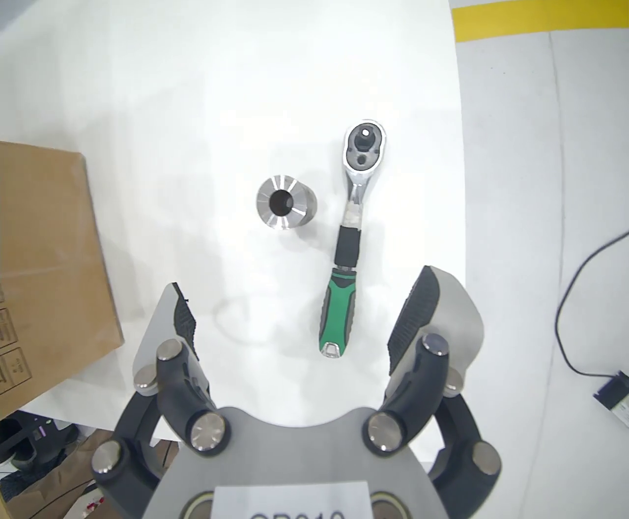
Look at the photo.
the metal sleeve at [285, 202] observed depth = 18.6cm
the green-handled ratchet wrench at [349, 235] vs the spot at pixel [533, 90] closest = the green-handled ratchet wrench at [349, 235]
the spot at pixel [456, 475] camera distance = 6.0cm
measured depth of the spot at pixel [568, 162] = 64.3cm
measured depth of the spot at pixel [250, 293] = 25.2cm
